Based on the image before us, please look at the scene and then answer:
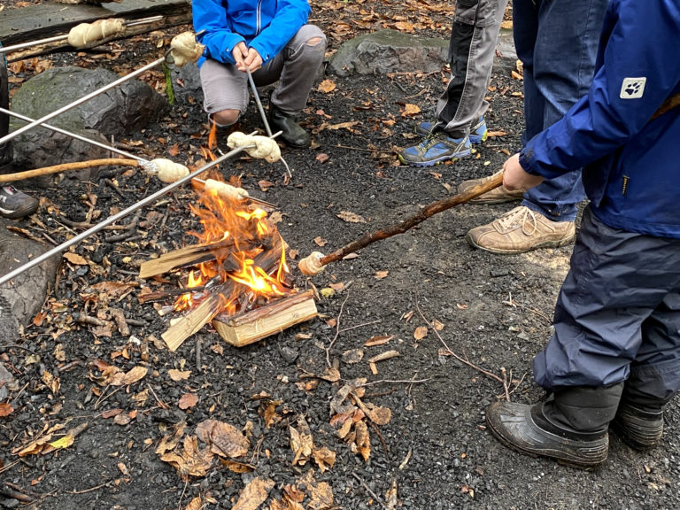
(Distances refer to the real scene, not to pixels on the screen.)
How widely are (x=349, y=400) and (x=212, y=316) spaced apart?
892mm

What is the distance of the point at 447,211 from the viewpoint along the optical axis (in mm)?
4223

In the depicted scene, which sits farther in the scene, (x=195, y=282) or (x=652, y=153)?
(x=195, y=282)

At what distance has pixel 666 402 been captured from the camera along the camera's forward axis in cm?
253

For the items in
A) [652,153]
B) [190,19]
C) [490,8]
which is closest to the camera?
[652,153]

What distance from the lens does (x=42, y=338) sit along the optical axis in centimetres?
311

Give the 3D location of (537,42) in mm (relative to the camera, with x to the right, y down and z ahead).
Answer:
(1152, -1239, 3324)

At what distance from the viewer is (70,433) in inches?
105

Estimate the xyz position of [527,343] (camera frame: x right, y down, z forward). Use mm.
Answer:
(1030, 490, 3143)

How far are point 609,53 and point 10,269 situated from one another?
128 inches

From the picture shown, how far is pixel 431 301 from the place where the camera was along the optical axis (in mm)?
3400

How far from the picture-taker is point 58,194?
419cm

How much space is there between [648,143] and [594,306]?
650mm

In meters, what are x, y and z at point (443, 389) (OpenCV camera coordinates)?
(0.53, 0.68, 2.91)

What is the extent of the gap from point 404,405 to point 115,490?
1361mm

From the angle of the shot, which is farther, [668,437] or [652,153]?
[668,437]

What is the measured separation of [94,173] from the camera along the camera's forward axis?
444 centimetres

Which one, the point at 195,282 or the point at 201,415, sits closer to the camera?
the point at 201,415

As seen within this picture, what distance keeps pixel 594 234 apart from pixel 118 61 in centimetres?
545

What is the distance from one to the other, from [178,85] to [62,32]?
130 cm

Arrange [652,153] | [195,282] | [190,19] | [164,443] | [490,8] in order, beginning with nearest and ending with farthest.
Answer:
[652,153] → [164,443] → [195,282] → [490,8] → [190,19]

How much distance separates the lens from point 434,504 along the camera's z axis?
8.00ft

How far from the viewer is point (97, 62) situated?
19.7 feet
